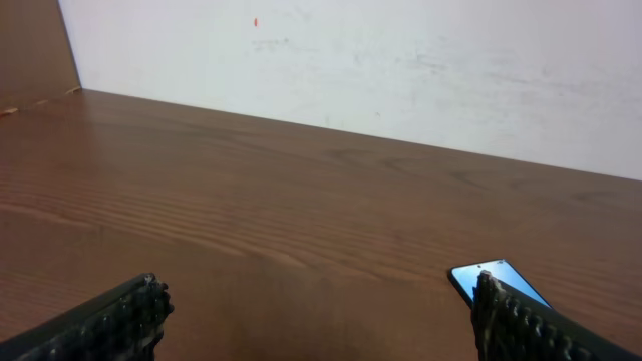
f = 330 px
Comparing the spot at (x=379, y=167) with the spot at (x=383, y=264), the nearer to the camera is the spot at (x=383, y=264).
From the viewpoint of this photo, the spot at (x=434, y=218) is 41.4 cm away.
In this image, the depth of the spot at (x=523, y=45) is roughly 50.7 cm.
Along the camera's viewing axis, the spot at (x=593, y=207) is 48.9 cm out.
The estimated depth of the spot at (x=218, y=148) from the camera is 49.4 cm.
